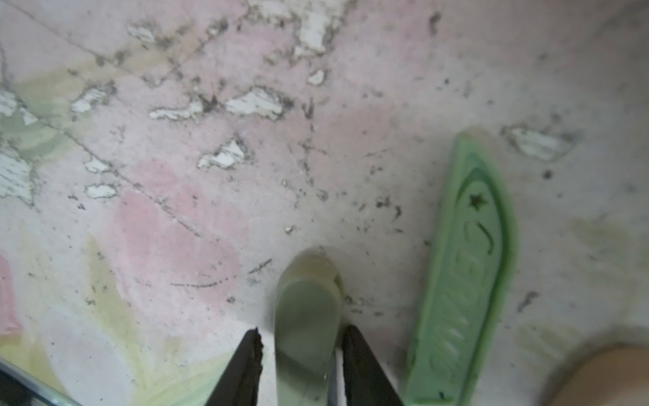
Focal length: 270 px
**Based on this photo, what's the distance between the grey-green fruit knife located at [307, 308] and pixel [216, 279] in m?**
0.039

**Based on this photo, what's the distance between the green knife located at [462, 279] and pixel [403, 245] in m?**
0.017

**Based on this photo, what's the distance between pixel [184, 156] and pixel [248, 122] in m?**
0.026

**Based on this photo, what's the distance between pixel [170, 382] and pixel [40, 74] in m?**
0.132

